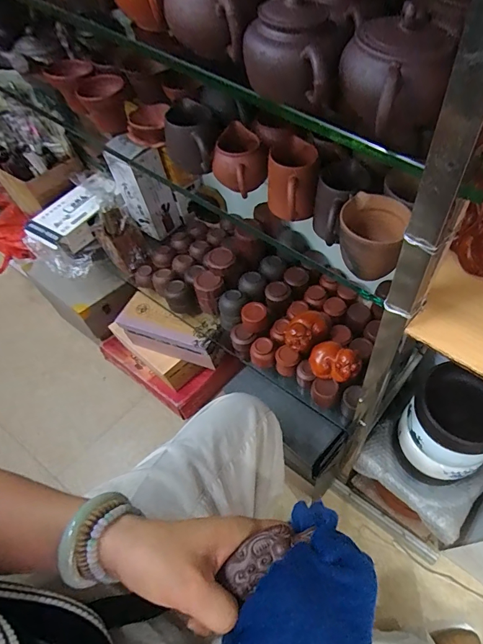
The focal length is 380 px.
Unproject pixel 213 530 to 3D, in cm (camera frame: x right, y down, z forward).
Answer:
(-1.7, 15.1, 26.0)

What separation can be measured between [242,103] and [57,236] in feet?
1.986

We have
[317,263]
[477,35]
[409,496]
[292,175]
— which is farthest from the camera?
[317,263]

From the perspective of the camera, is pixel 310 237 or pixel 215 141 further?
pixel 310 237

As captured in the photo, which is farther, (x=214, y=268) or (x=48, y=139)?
(x=48, y=139)

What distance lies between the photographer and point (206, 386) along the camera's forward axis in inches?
44.64

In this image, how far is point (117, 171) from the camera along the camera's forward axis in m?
1.037

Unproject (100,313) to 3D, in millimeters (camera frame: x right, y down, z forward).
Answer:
(-361, -2, 1167)

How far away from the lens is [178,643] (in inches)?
13.58

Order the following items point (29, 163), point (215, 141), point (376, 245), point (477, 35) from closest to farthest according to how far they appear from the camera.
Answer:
point (477, 35) → point (376, 245) → point (215, 141) → point (29, 163)

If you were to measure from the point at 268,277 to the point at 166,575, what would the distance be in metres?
0.743

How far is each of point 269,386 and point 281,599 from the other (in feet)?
2.209

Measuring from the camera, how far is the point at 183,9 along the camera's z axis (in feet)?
1.470

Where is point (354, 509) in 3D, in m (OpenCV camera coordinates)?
(0.319, 0.529, 0.944)

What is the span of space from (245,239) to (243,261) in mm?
49

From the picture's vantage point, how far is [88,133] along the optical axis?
101.9 centimetres

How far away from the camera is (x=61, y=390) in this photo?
1369 millimetres

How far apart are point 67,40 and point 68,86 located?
5.14 inches

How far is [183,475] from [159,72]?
60.9 cm

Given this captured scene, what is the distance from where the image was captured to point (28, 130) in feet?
3.593

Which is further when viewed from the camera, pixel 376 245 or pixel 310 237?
pixel 310 237

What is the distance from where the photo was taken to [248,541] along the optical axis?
25.6 cm

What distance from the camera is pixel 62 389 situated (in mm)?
1368
